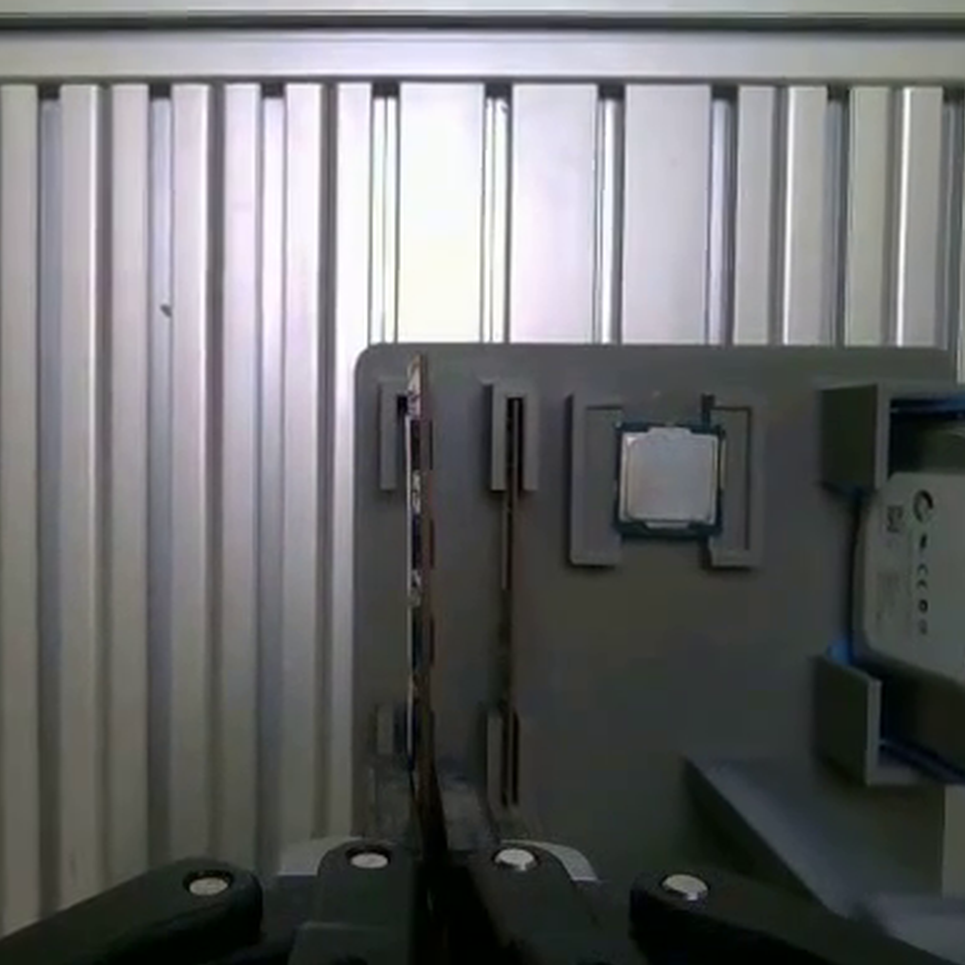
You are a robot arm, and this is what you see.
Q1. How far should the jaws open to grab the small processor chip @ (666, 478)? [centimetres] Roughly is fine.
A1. 3

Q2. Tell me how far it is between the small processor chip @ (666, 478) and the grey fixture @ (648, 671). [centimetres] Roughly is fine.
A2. 7

